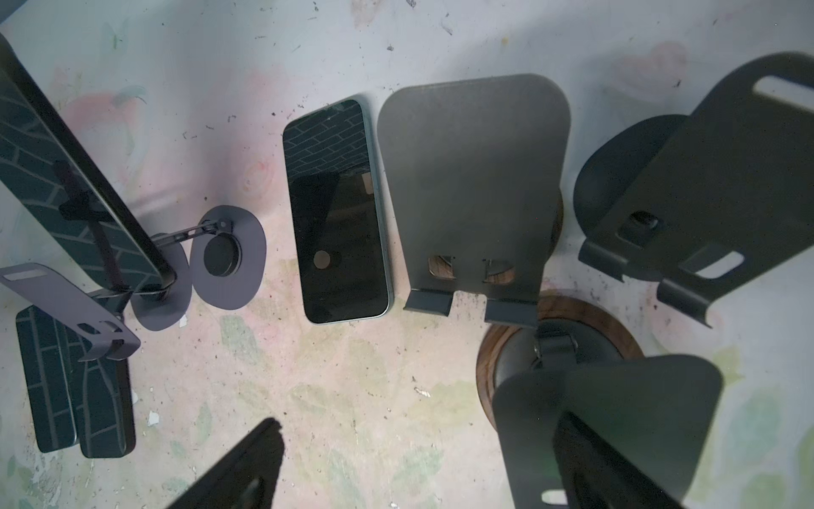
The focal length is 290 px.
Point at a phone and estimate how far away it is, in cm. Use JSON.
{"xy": [332, 174], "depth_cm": 21.0}
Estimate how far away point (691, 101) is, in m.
0.160
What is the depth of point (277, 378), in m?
0.232
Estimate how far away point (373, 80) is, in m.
0.214
